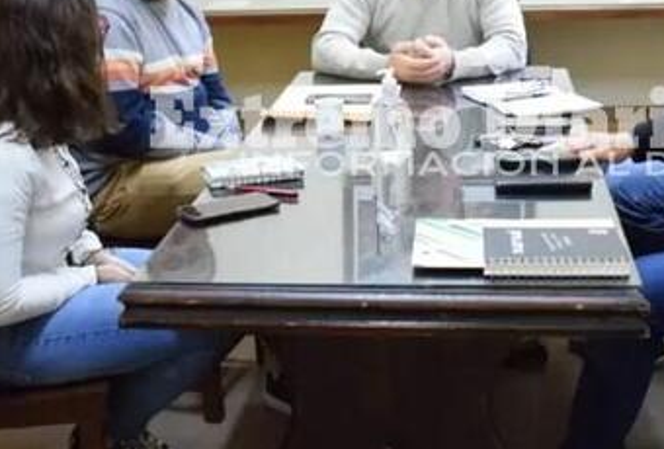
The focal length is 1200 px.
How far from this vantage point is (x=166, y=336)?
2.06 meters

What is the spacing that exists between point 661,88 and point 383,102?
2212 millimetres

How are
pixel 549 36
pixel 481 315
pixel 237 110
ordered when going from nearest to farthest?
pixel 481 315 < pixel 237 110 < pixel 549 36

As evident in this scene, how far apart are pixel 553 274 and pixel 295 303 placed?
35 cm

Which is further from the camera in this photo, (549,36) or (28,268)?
(549,36)

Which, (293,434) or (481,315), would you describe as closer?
(481,315)

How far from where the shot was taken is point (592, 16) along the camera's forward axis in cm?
392

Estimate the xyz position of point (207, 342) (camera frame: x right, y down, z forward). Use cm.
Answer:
(-22, 21, 222)

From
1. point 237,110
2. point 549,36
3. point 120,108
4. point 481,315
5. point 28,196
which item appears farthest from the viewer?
point 549,36

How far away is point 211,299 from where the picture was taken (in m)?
1.66

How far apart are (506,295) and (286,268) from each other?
0.33 meters

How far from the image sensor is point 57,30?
1.93 meters

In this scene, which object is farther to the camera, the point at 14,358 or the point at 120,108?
the point at 120,108

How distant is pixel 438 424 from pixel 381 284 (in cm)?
40

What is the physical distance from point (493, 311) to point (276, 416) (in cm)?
138

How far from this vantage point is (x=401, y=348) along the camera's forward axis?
6.20ft

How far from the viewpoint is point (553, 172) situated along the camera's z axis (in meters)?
2.17

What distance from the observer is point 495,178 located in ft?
6.89

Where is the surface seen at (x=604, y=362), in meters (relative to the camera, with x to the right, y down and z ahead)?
(0.51, 0.26, 2.24)

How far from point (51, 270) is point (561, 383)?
55.0 inches

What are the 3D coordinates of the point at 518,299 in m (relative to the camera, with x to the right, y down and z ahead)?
(0.25, 0.10, 1.58)

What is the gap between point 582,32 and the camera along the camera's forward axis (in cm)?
425

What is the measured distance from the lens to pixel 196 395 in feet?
9.78
